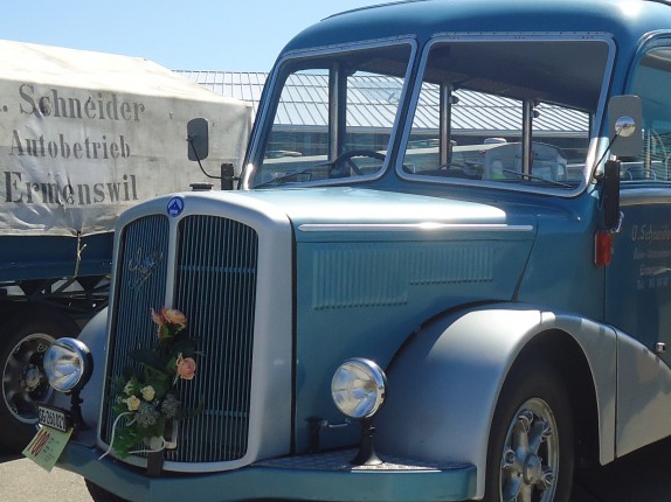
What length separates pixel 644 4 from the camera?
613 centimetres

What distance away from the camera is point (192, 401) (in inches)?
190

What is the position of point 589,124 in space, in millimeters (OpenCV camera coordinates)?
(1198, -598, 5751)

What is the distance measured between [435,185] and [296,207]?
118cm

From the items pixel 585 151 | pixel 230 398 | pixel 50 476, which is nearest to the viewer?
pixel 230 398

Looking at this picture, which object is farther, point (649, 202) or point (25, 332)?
point (25, 332)

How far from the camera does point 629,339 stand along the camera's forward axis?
575 cm

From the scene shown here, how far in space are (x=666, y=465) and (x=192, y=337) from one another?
381 cm

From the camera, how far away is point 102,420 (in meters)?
5.19

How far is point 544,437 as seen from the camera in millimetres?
5182

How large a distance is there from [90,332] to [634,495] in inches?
120

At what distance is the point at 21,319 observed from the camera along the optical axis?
26.8 feet

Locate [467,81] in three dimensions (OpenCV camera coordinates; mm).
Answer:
(652, -844, 6086)

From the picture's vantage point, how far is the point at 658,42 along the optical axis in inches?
239

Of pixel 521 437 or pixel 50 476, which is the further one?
pixel 50 476

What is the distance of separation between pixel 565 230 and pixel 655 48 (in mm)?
1169

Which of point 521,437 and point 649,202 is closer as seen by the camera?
point 521,437

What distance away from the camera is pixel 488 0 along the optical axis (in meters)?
6.22

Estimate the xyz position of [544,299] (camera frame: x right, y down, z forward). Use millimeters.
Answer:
(928, 216, 5463)

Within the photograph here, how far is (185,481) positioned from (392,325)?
1.01 metres

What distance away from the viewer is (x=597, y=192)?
18.6ft

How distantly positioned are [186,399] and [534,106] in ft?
7.50

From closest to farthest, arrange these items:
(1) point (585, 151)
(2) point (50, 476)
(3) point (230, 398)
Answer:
(3) point (230, 398), (1) point (585, 151), (2) point (50, 476)
